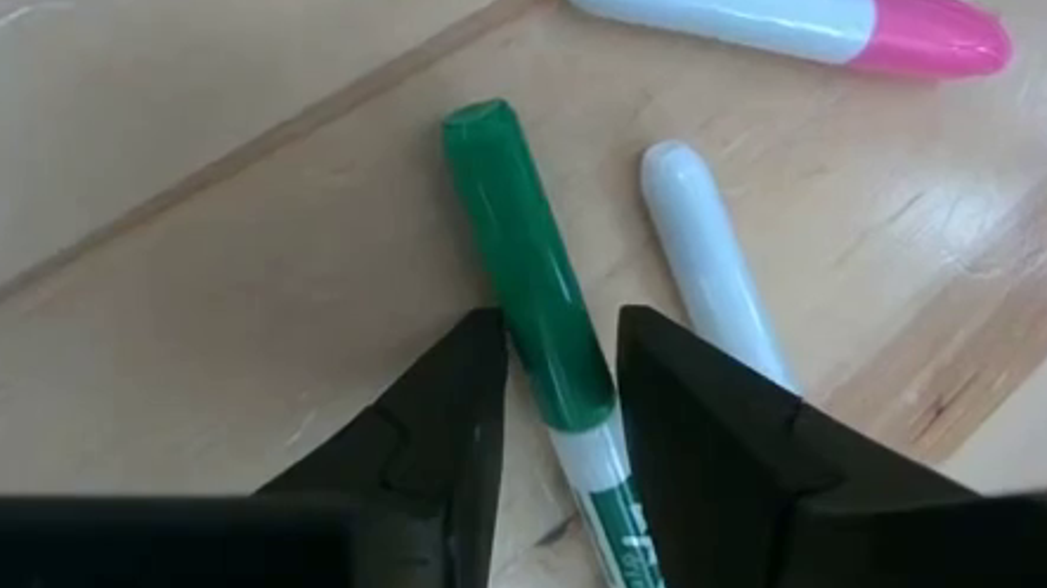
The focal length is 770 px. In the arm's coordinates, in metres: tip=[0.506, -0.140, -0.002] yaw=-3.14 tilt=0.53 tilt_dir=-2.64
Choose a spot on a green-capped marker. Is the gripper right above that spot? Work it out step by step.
Green-capped marker: at (528, 253)
Going straight down, the gripper lands at: (567, 346)
Gap right in the picture ≈ -0.010 m
Gap up in the picture ≈ 0.015 m
Picture right, in the arm's axes = (cos(yaw), sin(yaw)) = (cos(-3.14), sin(-3.14)) = (-1.000, -0.002)
Picture up, in the arm's axes = (-sin(yaw), cos(yaw)) = (0.002, -1.000)
Move = gap right × picture right + gap up × picture up = -0.010 × (-1.000, -0.002) + 0.015 × (0.002, -1.000) = (0.010, -0.015) m
Goal = tip + move = (0.506, -0.140) + (0.010, -0.015) = (0.516, -0.155) m
Distance to move = √(0.010² + (-0.015)²) = 0.018 m
Lined up (within 0.02 m)? 0.018 < 0.02, so yes
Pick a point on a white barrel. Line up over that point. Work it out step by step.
White barrel: at (705, 263)
Going straight down, the gripper lands at: (567, 346)
Gap right in the picture ≈ 0.019 m
Gap up in the picture ≈ 0.011 m
Picture right, in the arm's axes = (cos(yaw), sin(yaw)) = (cos(-3.14), sin(-3.14)) = (-1.000, -0.002)
Picture up, in the arm's axes = (-sin(yaw), cos(yaw)) = (0.002, -1.000)
Move = gap right × picture right + gap up × picture up = 0.019 × (-1.000, -0.002) + 0.011 × (0.002, -1.000) = (-0.019, -0.011) m
Goal = tip + move = (0.506, -0.140) + (-0.019, -0.011) = (0.487, -0.151) m
Distance to move = √((-0.019)² + (-0.011)²) = 0.022 m
Lined up already (within 0.02 m)? 0.022 ≥ 0.02, so no
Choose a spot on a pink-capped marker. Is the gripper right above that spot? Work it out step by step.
Pink-capped marker: at (790, 10)
Going straight down, the gripper lands at: (567, 346)
Gap right in the picture ≈ 0.032 m
Gap up in the picture ≈ 0.048 m
Picture right, in the arm's axes = (cos(yaw), sin(yaw)) = (cos(-3.14), sin(-3.14)) = (-1.000, -0.002)
Picture up, in the arm's axes = (-sin(yaw), cos(yaw)) = (0.002, -1.000)
Move = gap right × picture right + gap up × picture up = 0.032 × (-1.000, -0.002) + 0.048 × (0.002, -1.000) = (-0.032, -0.048) m
Goal = tip + move = (0.506, -0.140) + (-0.032, -0.048) = (0.474, -0.188) m
Distance to move = √((-0.032)² + (-0.048)²) = 0.058 m
Lined up (within 0.02 m)? 0.058 ≥ 0.02, so no
